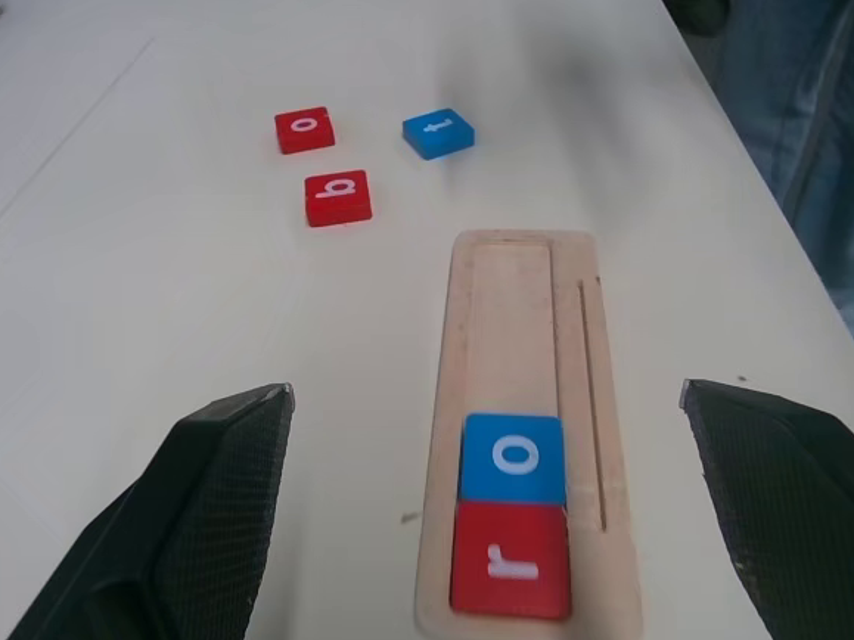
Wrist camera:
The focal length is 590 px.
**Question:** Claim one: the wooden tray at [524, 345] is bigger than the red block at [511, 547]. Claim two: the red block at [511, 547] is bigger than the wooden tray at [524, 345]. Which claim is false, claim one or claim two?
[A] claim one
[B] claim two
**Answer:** B

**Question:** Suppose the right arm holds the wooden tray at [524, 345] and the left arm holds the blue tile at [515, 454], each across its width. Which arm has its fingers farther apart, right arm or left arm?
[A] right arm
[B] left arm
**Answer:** A

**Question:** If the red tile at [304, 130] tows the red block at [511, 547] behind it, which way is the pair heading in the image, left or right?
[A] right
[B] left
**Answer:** B

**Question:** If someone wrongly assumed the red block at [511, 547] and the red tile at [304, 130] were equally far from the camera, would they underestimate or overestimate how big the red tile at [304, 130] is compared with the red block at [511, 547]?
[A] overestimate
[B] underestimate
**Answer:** B

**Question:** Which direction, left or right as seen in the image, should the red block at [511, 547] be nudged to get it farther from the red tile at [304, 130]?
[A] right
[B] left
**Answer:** A

